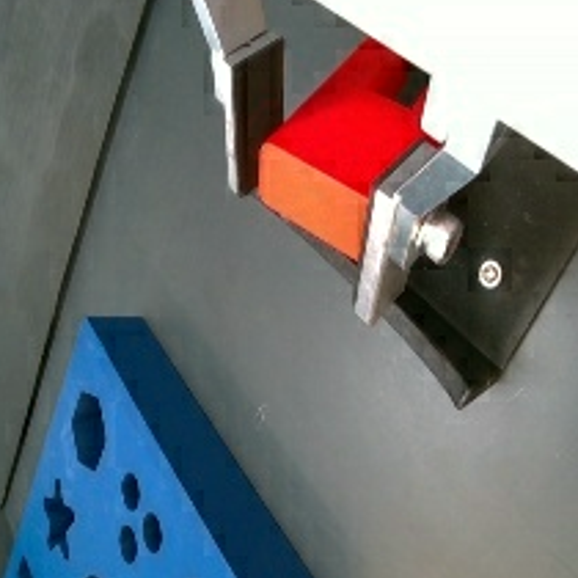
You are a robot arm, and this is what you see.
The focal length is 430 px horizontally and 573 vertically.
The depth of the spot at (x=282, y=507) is 11 inches.
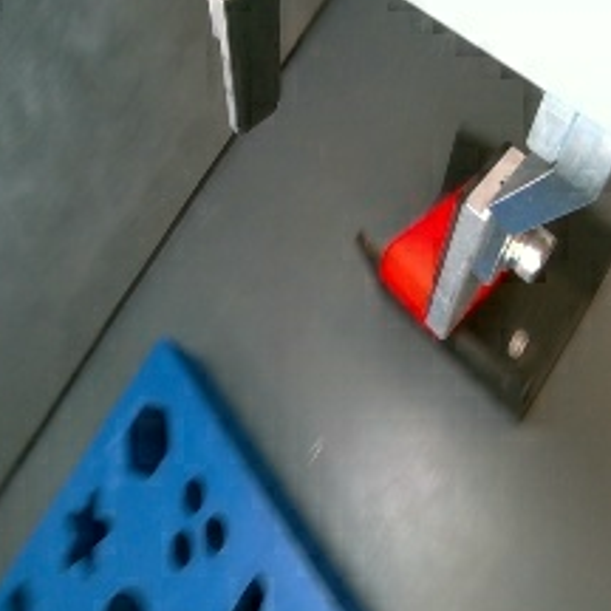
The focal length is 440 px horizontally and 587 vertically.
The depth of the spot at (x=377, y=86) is 16 inches.
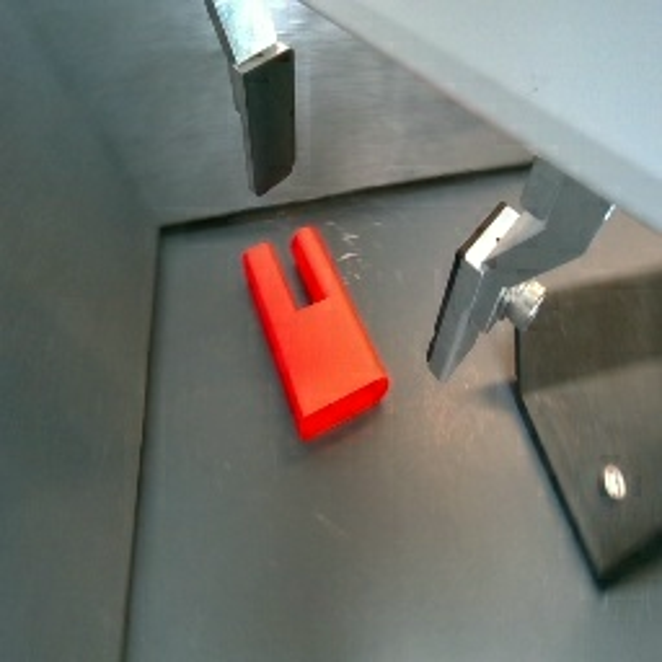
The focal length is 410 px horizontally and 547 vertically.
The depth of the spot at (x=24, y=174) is 9 inches.
